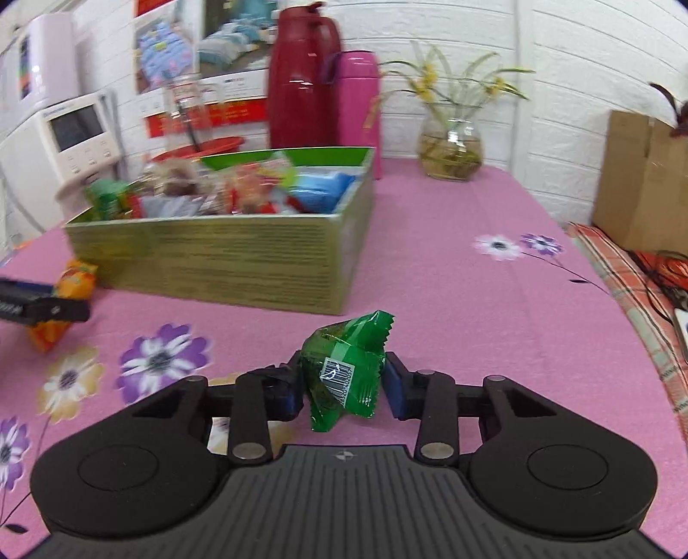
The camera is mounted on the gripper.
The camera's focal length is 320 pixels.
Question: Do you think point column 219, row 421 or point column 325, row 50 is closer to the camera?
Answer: point column 219, row 421

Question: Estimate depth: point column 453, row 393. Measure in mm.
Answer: 79 millimetres

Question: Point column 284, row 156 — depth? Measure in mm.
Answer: 330 millimetres

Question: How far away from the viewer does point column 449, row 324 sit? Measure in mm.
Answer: 194 millimetres

